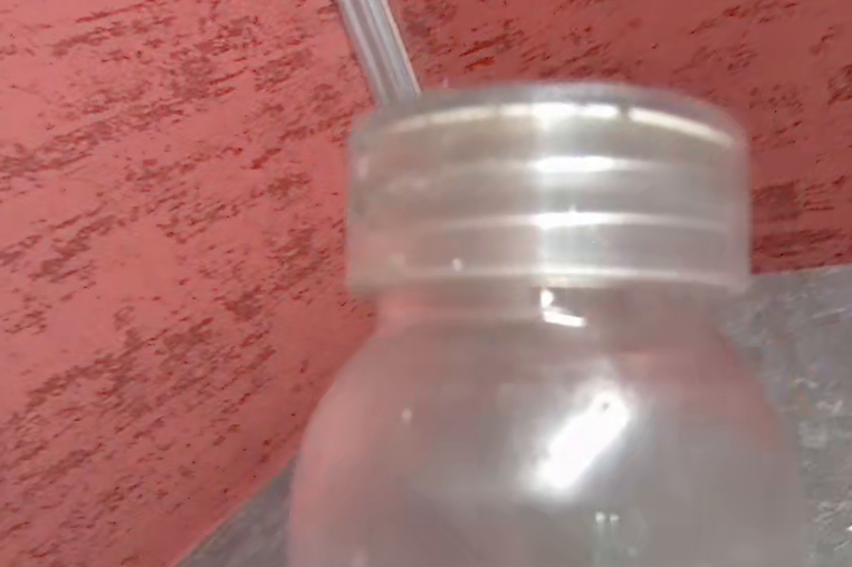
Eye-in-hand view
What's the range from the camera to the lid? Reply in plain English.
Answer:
From the lens, the lid is about 2.3 inches away.
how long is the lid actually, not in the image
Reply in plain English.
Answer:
The length of the lid is about 1.3 inches.
